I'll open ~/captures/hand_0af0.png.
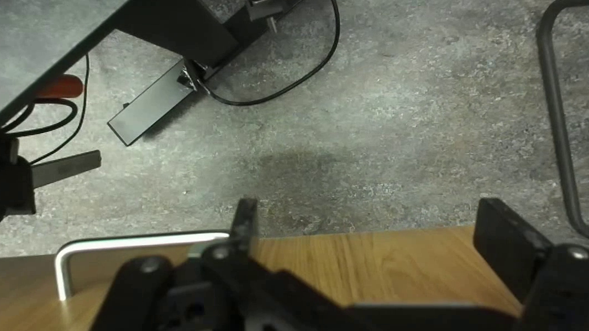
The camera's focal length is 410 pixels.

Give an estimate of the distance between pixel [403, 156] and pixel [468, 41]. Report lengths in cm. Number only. 29.9
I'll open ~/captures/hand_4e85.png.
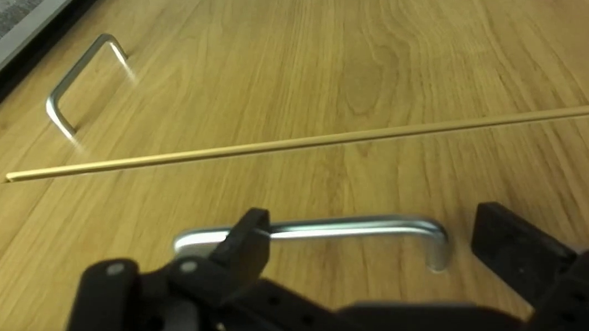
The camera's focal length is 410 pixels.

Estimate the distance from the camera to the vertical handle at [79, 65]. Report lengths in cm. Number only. 30.3
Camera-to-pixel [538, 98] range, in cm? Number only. 21.5
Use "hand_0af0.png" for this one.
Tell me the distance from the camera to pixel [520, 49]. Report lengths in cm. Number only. 92.5
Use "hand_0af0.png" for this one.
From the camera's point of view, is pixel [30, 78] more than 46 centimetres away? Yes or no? No.
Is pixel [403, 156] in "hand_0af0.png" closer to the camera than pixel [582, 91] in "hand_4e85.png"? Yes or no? No.
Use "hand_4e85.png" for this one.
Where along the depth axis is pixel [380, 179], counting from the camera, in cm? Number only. 20.3
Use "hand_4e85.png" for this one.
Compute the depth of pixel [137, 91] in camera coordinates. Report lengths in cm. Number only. 32.0
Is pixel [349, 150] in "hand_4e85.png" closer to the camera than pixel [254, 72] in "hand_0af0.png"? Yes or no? Yes.
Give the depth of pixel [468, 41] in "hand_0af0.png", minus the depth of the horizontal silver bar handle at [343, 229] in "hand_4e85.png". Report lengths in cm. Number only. 76.7
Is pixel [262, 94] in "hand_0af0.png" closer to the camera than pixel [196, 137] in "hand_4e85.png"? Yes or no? No.
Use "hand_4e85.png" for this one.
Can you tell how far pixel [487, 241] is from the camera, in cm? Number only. 15.2
